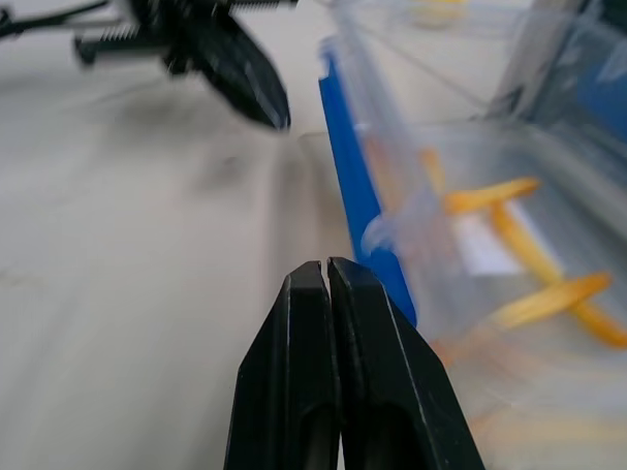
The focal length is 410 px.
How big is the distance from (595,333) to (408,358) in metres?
0.137

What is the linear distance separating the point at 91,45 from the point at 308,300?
0.228 meters

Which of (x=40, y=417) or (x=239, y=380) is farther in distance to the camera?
(x=40, y=417)

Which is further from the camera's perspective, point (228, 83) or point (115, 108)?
point (115, 108)

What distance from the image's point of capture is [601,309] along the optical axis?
0.558 ft

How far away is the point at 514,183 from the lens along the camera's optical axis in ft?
0.719

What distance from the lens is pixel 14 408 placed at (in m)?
0.134

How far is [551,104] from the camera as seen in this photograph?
259 millimetres

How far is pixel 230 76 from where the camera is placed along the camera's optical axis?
7.94 inches

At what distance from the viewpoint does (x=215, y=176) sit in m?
0.228

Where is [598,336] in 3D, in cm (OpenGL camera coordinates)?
(11.1, -3.9, -15.8)

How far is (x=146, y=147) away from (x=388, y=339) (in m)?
0.223

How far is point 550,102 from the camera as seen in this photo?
0.852ft

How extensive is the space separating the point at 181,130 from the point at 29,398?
0.172 m

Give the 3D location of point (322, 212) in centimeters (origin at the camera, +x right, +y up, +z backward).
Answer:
(0.5, 1.2, -21.3)

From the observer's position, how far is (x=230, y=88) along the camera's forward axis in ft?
0.674

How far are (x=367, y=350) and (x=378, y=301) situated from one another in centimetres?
1.2

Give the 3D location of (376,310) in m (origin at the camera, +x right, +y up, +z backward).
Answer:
(0.011, -0.013, -0.070)

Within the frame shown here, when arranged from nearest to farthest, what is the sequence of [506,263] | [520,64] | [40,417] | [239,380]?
[239,380] → [40,417] → [506,263] → [520,64]

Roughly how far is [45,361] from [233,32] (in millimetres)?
176

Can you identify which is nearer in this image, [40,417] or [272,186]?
[40,417]

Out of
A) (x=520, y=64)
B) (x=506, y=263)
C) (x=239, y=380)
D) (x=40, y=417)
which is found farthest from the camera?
(x=520, y=64)

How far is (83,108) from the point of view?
273 millimetres
